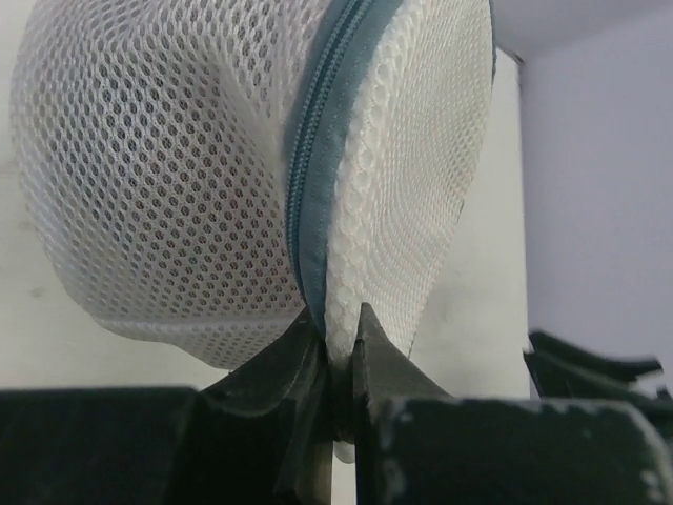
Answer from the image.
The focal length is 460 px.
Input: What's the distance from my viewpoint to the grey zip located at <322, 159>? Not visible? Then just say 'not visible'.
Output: 3.9 inches.
